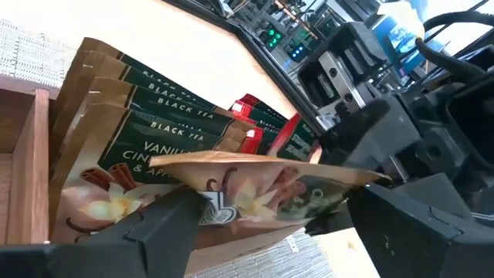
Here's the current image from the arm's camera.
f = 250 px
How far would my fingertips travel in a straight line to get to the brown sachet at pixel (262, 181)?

It's 2.4cm.

